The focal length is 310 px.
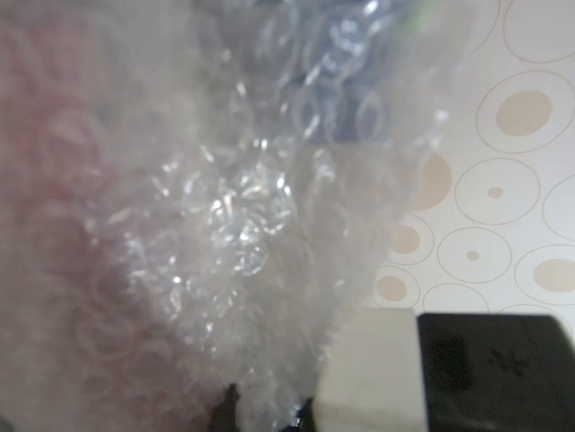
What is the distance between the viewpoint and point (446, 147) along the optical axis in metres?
0.544

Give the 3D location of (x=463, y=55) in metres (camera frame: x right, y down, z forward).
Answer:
(0.243, -0.212, 0.488)

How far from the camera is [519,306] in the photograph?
61.0 centimetres

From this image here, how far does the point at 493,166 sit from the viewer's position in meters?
0.535

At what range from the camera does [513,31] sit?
463 mm

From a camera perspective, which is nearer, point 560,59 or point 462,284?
point 560,59

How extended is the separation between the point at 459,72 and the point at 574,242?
29.8 centimetres

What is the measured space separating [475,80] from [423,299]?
38.4 centimetres

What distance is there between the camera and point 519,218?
1.815 ft

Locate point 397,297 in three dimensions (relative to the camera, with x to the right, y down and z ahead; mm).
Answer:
(226, 162, 695)

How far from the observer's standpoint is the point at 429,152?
542 mm

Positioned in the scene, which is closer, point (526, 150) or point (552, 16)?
point (552, 16)

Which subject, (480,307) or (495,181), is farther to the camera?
(480,307)

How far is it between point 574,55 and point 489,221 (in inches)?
9.08

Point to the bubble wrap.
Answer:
[232, 215]

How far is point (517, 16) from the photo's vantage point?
45.6 cm

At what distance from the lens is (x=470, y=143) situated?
53.3 centimetres

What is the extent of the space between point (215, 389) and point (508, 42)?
557 mm
